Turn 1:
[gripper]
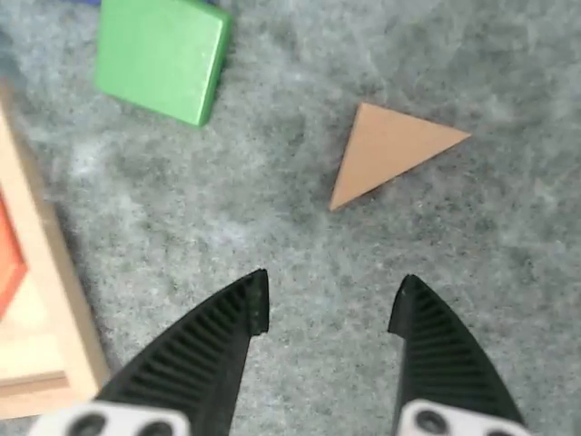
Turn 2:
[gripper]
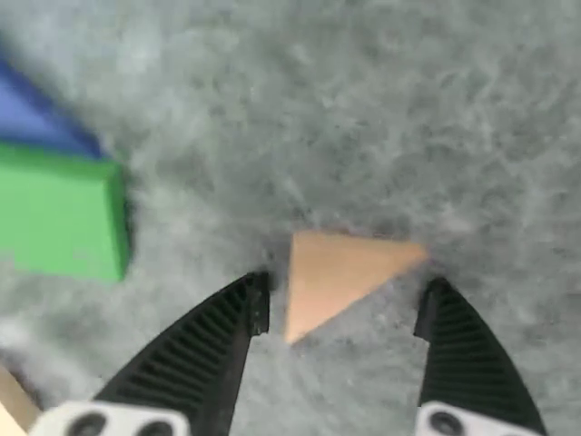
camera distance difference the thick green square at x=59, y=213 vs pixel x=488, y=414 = 25 mm
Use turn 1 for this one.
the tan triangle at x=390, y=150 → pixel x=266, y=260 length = 57 mm
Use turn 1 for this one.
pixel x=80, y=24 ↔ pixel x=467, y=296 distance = 159 mm
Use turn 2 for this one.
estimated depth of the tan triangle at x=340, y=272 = 113 mm
